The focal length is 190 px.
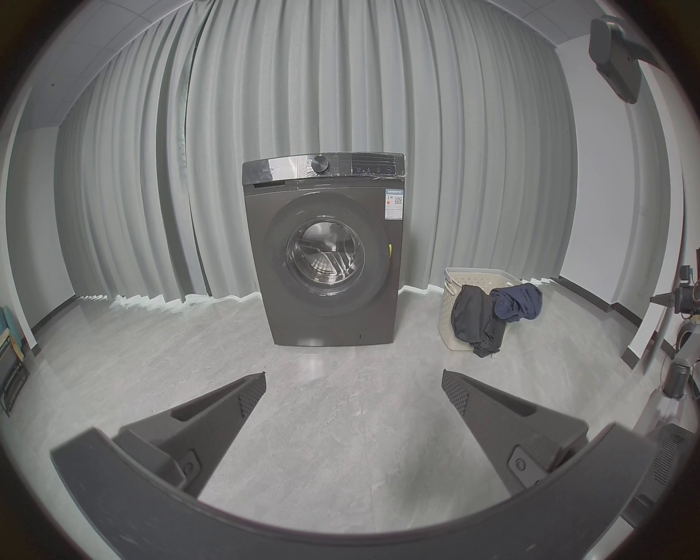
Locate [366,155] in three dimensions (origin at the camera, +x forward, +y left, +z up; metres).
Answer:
(0.582, -0.058, 0.427)

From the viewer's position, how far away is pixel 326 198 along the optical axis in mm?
640

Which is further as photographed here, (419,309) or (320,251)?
(419,309)

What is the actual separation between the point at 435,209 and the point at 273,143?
1.134 meters

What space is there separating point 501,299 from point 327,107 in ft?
4.642

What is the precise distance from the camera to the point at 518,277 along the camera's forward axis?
4.741 ft

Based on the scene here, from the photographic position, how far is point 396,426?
0.533 metres

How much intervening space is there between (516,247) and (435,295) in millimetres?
962

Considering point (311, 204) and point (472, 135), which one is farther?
point (472, 135)

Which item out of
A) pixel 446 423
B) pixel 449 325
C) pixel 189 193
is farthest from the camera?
pixel 189 193

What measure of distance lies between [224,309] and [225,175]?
3.105ft

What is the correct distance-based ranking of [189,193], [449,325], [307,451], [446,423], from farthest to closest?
[189,193] > [449,325] > [446,423] > [307,451]

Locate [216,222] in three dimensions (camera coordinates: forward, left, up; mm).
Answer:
(1152, 954, 408)

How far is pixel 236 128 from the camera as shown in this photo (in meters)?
0.906

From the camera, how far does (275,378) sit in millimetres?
728

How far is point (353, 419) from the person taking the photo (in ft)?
1.865

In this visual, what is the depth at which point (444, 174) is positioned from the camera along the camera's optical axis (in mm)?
1146

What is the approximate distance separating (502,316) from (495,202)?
1.065 m

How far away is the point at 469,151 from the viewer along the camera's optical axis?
3.532 feet

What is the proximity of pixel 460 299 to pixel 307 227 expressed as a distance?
66.5 centimetres

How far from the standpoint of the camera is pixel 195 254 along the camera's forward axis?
3.963ft

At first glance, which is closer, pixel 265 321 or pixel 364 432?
pixel 364 432

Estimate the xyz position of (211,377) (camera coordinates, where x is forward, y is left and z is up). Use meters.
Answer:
(0.691, 0.632, -0.449)
